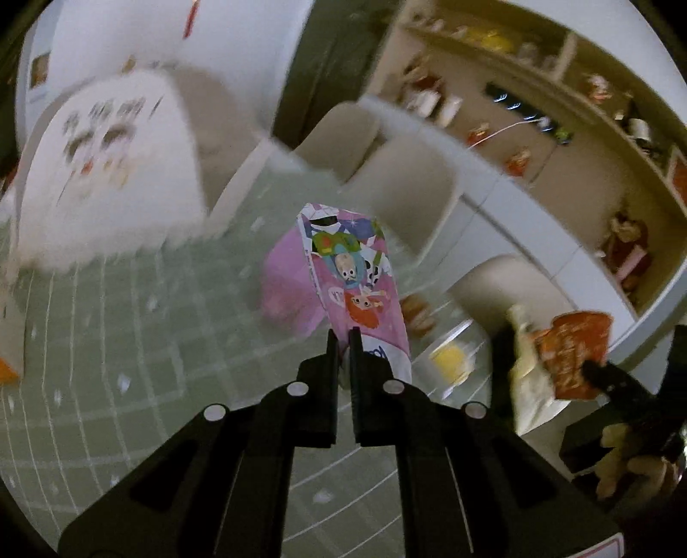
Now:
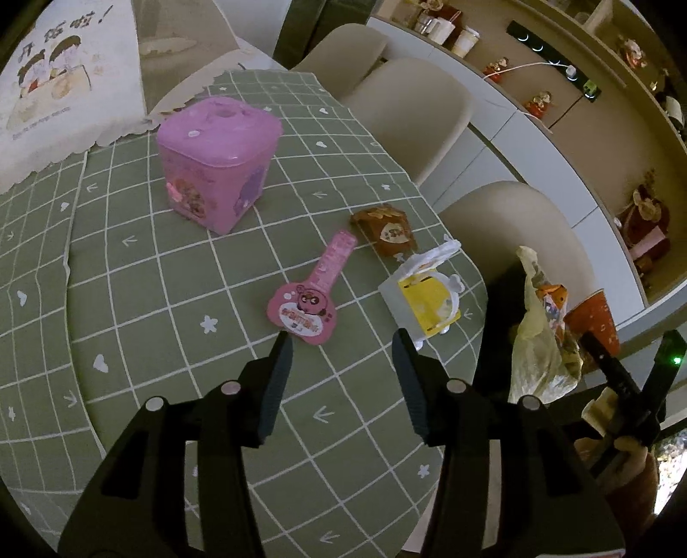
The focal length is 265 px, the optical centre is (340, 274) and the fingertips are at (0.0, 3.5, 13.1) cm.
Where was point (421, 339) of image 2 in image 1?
[446, 391]
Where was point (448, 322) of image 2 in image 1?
[465, 375]
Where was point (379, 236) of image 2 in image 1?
[411, 326]
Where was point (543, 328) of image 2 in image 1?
[535, 365]
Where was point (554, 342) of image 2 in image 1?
[544, 374]
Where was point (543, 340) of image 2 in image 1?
[534, 374]
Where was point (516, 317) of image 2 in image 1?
[512, 363]
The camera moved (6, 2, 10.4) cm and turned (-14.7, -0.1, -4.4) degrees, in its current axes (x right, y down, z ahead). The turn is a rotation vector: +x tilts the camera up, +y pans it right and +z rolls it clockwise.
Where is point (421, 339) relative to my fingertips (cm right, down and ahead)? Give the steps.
Same point in image 1: (446, 391)
Lens distortion: too large to triangulate
Depth by eye ≈ 21.7 cm
Right of the camera ≈ 7.0 cm
Down from the camera ≈ 5.7 cm
Offset = (right, down, depth) - fingertips = (7.0, 5.7, 21.7) - (0.0, 3.5, 13.1) = (7.0, 2.2, 8.6) cm
Between the fingers? no
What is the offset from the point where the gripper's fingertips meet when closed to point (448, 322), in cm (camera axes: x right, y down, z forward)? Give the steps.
Same point in image 1: (465, 375)
Lens distortion: too large to triangulate
Depth by eye ≈ 22.3 cm
Right of the camera ≈ 9.8 cm
Down from the camera ≈ 4.4 cm
Offset = (right, down, depth) - fingertips = (9.8, 4.4, 22.3) - (0.0, 3.5, 13.1) = (9.8, 0.9, 9.2) cm
Between the fingers? no
